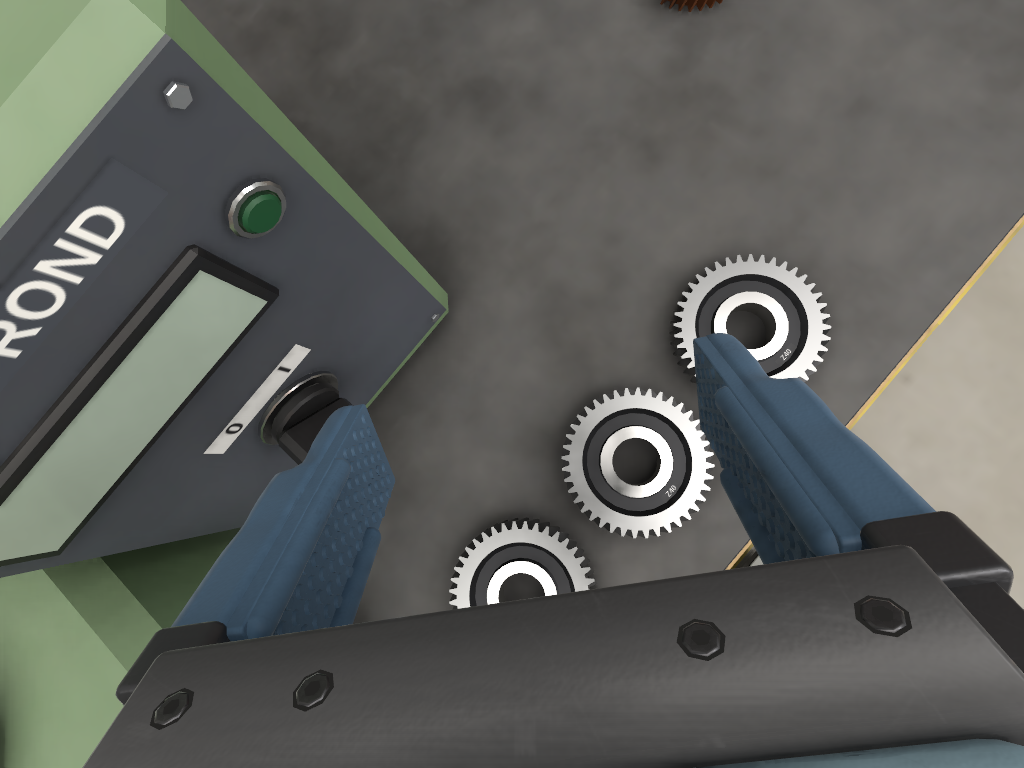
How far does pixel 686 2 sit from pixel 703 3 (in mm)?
11

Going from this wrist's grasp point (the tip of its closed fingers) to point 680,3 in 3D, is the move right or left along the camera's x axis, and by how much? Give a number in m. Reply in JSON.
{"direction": "right", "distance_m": 0.104}

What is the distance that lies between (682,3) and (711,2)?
19mm

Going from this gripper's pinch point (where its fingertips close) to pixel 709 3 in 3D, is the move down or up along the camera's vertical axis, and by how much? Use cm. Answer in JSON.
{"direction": "up", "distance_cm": 25.5}

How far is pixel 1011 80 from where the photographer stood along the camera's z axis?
317 millimetres

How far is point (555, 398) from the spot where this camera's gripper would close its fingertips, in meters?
0.18

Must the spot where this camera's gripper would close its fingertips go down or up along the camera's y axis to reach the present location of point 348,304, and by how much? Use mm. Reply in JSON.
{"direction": "up", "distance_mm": 43}

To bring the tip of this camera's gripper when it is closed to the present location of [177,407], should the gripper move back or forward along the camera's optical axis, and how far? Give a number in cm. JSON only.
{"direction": "forward", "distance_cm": 2.9}

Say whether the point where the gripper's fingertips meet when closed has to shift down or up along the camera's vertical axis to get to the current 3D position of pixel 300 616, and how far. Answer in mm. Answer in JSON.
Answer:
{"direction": "down", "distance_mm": 35}

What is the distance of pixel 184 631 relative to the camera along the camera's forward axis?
8.6 cm

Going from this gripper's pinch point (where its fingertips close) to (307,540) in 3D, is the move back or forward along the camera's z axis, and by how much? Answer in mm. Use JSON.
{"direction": "back", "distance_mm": 48}

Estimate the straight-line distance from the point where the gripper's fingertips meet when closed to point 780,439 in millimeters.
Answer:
70

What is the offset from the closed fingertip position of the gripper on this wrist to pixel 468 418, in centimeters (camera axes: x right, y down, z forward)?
(-3.3, 1.3, 18.6)

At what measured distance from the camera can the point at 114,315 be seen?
143mm

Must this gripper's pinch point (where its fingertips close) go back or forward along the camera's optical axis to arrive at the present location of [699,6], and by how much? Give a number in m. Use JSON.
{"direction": "forward", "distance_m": 0.196}

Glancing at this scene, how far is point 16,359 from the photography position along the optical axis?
0.424 feet

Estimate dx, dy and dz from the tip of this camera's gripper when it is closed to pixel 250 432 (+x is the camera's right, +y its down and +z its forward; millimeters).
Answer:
(-121, 13, 83)

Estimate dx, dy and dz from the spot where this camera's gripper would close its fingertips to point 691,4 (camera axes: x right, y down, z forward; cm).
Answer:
(11.0, -25.4, 19.4)

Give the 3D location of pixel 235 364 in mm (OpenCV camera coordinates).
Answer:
(-101, -7, 197)
